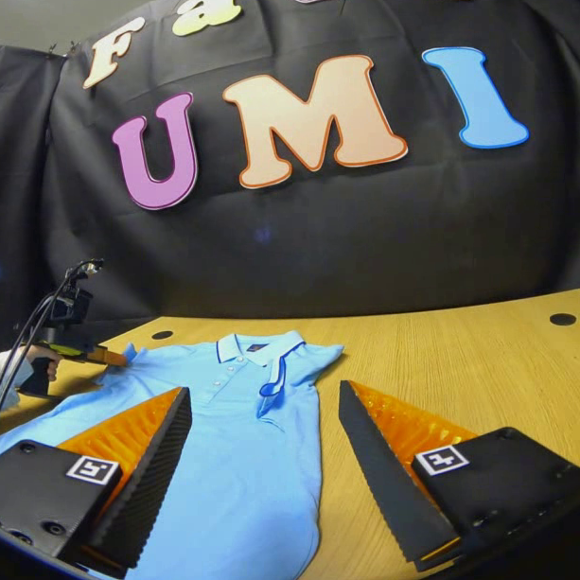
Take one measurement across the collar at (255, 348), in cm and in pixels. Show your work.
True size: about 14.5 cm
Edge pixels: (216, 350), (294, 347)
Size in the image = sqrt((294 - 216)^2 + (350 - 347)^2) = 78 px
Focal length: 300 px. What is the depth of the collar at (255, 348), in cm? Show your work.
Distance from the camera = focal length * true size / size in the image = 300 * 14.5 / 78 = 55.8 cm
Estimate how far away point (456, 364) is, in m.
0.338
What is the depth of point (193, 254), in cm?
74.1
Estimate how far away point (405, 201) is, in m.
0.545
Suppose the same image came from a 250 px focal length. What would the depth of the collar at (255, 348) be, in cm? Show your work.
Distance from the camera = focal length * true size / size in the image = 250 * 14.5 / 78 = 46.5 cm
